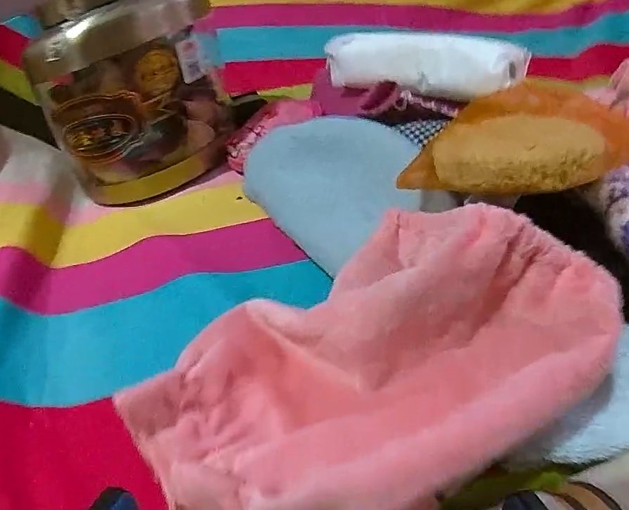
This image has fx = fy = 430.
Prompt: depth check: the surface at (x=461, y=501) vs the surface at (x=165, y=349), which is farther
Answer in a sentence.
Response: Of the surface at (x=461, y=501) and the surface at (x=165, y=349), the one with the larger depth is the surface at (x=165, y=349).

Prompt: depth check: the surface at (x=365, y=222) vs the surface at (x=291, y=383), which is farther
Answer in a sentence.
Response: Of the surface at (x=365, y=222) and the surface at (x=291, y=383), the one with the larger depth is the surface at (x=365, y=222).

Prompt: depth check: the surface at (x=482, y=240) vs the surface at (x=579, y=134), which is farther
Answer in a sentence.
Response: Of the surface at (x=482, y=240) and the surface at (x=579, y=134), the one with the larger depth is the surface at (x=579, y=134).

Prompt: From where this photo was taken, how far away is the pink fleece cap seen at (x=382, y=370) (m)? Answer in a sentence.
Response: The pink fleece cap seen at (x=382, y=370) has a depth from the camera of 0.142 m.

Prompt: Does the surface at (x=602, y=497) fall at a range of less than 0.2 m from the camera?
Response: Yes

